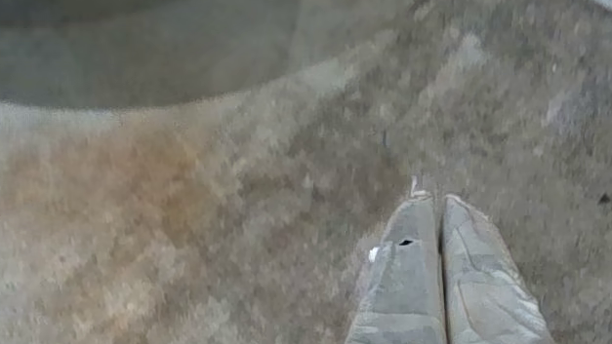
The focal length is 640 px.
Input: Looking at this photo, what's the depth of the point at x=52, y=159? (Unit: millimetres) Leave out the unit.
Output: 767
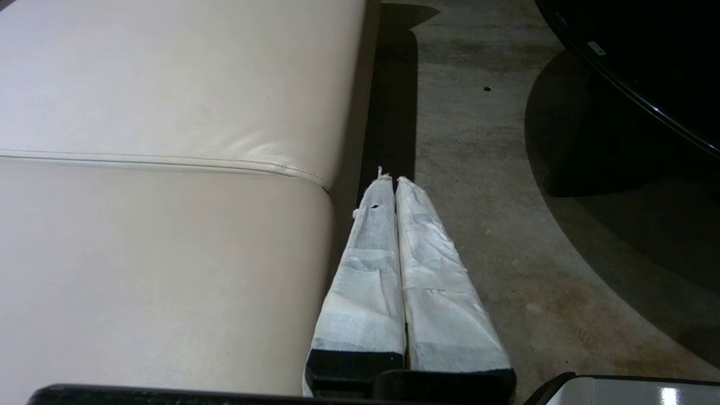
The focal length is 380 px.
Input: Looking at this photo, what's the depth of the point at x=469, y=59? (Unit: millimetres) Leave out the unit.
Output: 1125
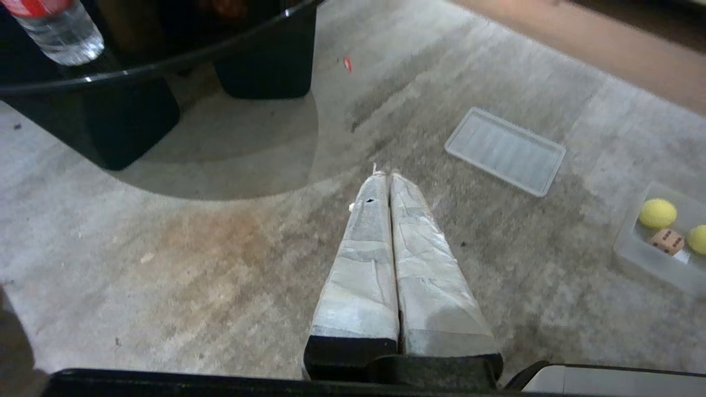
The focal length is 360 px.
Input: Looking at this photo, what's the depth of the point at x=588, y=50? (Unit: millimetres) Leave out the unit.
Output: 1185
